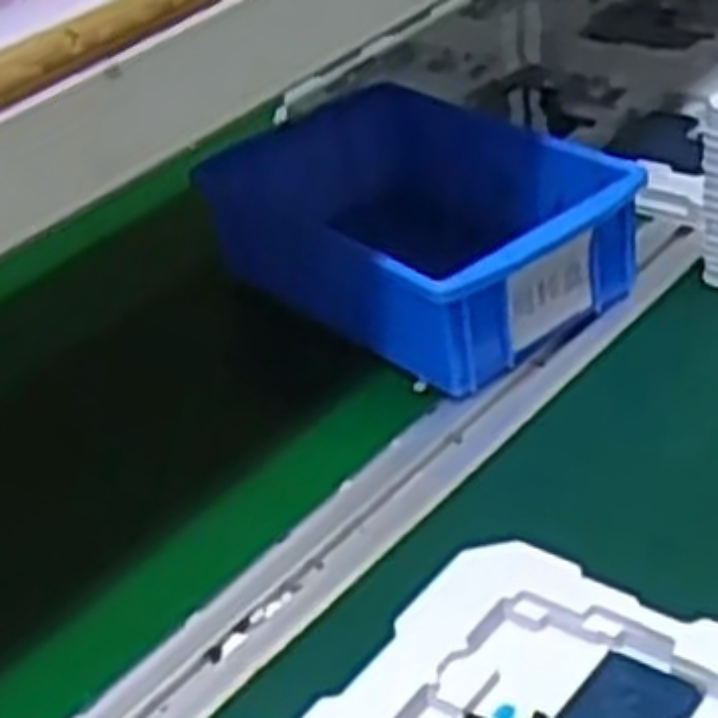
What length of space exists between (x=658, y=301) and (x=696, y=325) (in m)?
0.027

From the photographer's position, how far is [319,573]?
0.562m

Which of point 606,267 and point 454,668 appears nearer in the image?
point 454,668

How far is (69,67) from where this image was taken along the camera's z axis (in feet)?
1.440

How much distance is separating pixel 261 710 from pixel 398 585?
2.74 inches

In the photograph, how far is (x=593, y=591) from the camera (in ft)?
1.623

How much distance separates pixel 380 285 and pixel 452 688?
214mm

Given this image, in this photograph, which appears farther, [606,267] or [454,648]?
[606,267]

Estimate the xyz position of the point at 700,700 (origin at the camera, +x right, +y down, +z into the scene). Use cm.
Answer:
(11.0, 11.0, 45.4)

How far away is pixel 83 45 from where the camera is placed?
441mm

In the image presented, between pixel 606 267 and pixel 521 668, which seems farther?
pixel 606 267

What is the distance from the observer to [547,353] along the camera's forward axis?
0.662 m

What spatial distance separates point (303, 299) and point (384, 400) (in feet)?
0.236

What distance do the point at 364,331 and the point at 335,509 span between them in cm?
10.9

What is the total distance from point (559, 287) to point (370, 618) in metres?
0.200

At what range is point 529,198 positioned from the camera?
2.391ft

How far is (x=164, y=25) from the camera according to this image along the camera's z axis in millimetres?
460

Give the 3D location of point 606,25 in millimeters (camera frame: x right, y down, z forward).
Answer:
(165, -222, 944)

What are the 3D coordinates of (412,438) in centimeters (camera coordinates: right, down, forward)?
(2.3, 3.5, 62.1)

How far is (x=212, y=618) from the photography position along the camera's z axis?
0.549 metres

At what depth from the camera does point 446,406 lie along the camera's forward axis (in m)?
0.633
